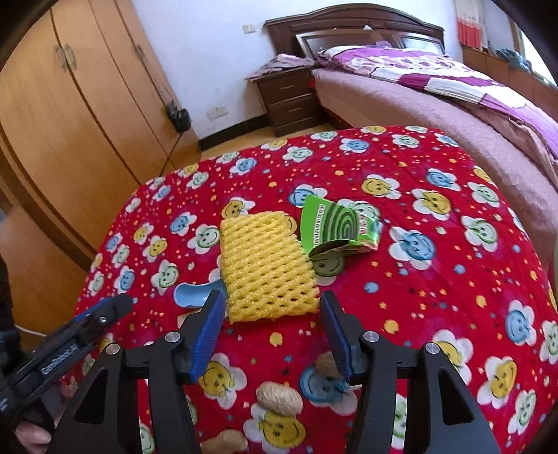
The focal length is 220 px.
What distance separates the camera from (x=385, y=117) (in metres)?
0.712

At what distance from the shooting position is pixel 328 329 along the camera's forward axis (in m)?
0.096

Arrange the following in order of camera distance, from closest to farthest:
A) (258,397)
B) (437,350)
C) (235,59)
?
(437,350) < (258,397) < (235,59)

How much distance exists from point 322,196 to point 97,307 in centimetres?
22.3

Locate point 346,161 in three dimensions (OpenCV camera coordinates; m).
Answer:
(0.080, -0.086, 0.222)

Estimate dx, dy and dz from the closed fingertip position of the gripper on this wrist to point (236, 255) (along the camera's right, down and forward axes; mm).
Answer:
(-26, -26, 13)

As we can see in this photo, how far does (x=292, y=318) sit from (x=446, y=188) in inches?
7.33

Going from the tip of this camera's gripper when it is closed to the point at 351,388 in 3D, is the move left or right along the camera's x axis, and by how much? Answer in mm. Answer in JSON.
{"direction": "right", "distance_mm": 42}

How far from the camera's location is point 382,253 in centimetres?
14.3

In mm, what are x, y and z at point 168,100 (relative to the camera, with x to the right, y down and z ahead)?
(-765, -1003, 1188)

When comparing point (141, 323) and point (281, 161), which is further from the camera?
point (281, 161)

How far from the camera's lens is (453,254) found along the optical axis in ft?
0.392

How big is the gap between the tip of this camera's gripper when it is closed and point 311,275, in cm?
2.7

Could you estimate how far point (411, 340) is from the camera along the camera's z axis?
99 millimetres

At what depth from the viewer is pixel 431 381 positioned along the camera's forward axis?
0.148 feet

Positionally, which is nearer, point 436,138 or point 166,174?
point 436,138

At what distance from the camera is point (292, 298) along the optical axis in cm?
12.7

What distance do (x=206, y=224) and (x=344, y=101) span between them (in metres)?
1.191

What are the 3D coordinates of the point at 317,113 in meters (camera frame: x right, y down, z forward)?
(0.327, -0.962, 1.432)

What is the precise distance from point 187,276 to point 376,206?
178 mm

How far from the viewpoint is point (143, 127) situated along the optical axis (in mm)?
833

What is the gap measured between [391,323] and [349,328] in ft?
0.167

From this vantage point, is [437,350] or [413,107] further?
[413,107]

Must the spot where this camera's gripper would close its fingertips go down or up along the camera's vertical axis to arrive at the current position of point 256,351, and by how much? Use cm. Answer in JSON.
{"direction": "down", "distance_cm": 3.6}

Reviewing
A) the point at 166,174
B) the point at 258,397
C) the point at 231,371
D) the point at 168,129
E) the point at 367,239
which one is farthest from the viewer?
the point at 168,129

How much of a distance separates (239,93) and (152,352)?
194.8 centimetres

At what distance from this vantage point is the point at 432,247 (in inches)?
5.13
